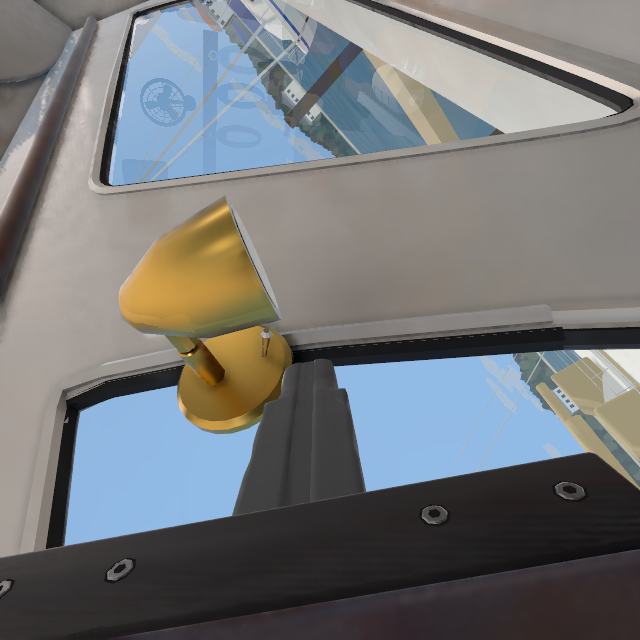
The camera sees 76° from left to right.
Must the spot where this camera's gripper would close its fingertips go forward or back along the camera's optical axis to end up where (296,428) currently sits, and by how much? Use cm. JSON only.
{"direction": "back", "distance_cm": 6.1}

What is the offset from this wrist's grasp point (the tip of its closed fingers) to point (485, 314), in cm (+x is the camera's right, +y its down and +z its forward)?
(10.9, -3.3, 7.8)

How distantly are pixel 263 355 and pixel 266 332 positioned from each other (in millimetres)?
21

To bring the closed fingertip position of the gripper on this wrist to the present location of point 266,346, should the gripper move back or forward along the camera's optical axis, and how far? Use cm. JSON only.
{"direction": "forward", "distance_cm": 8.4}

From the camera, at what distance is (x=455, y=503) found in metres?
0.064

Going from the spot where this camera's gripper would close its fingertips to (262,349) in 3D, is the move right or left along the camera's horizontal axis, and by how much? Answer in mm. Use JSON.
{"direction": "left", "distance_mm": 35}

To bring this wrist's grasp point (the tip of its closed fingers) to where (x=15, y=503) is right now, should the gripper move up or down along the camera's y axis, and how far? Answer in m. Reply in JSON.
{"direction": "down", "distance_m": 0.091}

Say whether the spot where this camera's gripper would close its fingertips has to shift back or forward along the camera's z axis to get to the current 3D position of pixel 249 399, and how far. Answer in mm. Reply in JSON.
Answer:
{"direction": "forward", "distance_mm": 73}

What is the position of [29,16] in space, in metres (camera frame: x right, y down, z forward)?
(-0.944, -0.987, 1.322)

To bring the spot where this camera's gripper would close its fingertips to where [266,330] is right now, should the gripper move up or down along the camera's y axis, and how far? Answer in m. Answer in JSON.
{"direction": "up", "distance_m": 0.023}

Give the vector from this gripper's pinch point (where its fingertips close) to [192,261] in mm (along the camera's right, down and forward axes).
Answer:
(-56, -57, 5)

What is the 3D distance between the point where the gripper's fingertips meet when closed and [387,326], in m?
0.108

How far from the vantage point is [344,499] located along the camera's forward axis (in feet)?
0.231

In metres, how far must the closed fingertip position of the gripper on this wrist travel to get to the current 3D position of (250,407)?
0.083

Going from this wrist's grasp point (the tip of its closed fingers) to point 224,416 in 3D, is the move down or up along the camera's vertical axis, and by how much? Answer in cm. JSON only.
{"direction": "down", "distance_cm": 3.0}

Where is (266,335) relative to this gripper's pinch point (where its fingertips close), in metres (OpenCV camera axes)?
(-0.031, -0.020, 0.077)

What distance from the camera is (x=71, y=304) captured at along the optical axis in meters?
0.397

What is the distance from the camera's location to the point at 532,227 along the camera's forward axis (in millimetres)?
307
